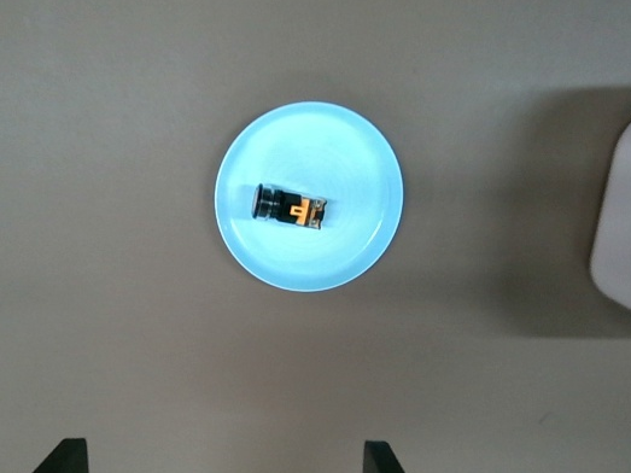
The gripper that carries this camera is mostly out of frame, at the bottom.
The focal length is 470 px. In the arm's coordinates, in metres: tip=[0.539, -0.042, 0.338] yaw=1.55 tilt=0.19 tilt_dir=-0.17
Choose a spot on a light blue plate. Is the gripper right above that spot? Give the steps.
Light blue plate: pixel (316, 149)
Where the gripper would land: (253, 261)
Gap right in the image ≈ 0.065 m
Gap up in the image ≈ 0.111 m
Image right, in the arm's axes = (cos(yaw), sin(yaw)) = (cos(1.55), sin(1.55)) = (0.021, 1.000)
Image up, in the arm's axes = (-sin(yaw), cos(yaw)) = (-1.000, 0.021)
Move = gap right * image right + gap up * image up = 0.065 * (0.021, 1.000) + 0.111 * (-1.000, 0.021) = (-0.110, 0.067) m
New position = tip + move = (0.539, -0.042) + (-0.110, 0.067) = (0.429, 0.025) m
Length of the move = sqrt((-0.110)^2 + 0.067^2) = 0.129 m
Lined up (within 0.02 m)? 0.129 >= 0.02, so no
